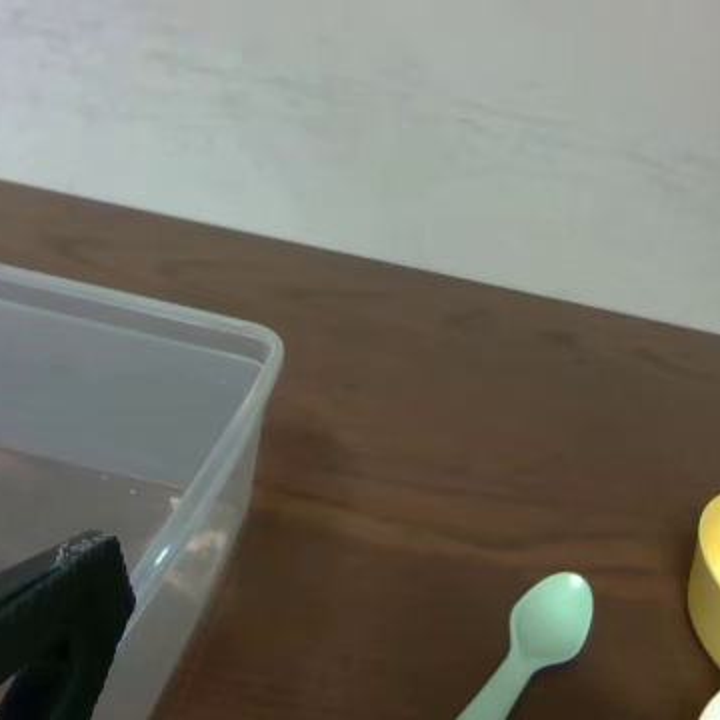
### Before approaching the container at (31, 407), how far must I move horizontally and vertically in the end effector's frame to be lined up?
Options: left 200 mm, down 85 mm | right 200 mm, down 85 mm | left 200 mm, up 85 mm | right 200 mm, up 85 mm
left 200 mm, down 85 mm

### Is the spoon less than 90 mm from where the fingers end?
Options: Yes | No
No

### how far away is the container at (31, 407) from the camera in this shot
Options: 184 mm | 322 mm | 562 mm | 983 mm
322 mm

